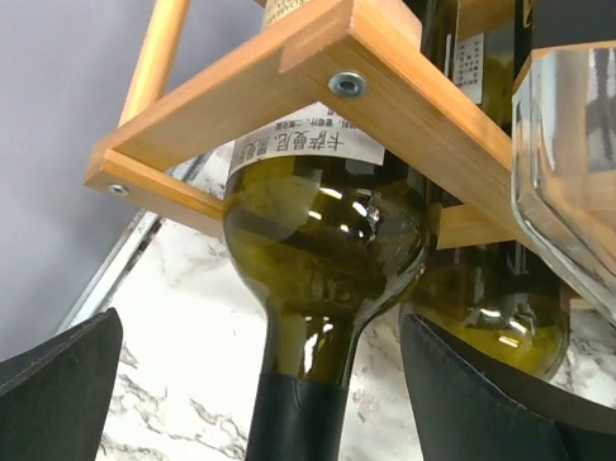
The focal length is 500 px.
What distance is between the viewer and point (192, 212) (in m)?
0.187

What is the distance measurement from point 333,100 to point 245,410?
0.234 m

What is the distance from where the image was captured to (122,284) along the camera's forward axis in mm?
324

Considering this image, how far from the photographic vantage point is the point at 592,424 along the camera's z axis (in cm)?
6.9

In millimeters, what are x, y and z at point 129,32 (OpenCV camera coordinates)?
(-101, -113, 284)

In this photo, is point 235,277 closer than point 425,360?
No

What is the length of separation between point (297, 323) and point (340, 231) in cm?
3.1

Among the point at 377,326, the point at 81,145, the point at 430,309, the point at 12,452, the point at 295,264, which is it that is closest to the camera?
the point at 12,452

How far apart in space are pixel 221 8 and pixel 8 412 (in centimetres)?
34.0

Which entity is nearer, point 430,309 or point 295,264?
point 295,264

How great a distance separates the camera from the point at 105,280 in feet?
1.089

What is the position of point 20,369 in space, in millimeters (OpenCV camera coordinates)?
(-58, 28, 95)

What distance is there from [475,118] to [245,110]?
57 millimetres

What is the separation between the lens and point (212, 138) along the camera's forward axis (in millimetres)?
146

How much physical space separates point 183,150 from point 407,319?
86 mm

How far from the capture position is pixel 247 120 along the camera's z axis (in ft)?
0.439

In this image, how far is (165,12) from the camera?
0.648ft

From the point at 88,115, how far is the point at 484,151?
233 mm

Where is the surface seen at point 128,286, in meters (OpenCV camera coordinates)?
(-0.119, 0.037, 0.322)

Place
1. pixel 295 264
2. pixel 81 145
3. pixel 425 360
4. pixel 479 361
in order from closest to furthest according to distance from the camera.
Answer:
pixel 479 361 → pixel 425 360 → pixel 295 264 → pixel 81 145

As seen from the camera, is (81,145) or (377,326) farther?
(377,326)

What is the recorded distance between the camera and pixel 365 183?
5.73 inches

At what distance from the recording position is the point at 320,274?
14.7 cm
